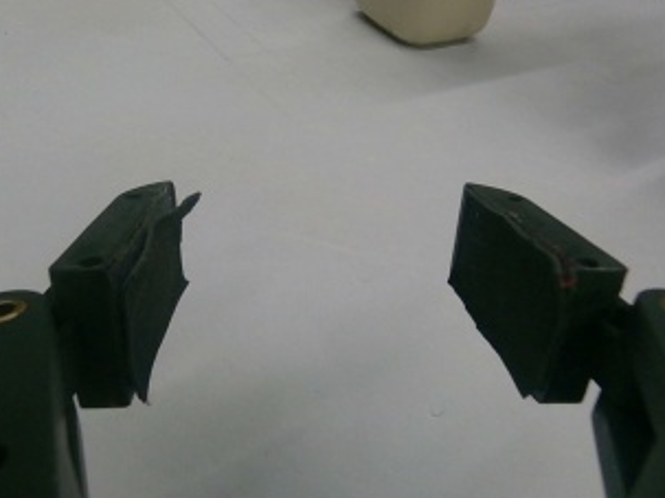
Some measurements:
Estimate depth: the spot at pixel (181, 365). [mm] 146 mm
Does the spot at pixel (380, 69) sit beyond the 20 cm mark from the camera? yes
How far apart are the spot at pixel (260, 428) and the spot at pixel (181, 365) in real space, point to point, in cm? 3.2 cm
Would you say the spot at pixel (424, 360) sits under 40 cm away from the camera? yes
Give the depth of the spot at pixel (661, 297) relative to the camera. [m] 0.077 m
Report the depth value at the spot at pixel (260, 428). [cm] 13.8 cm
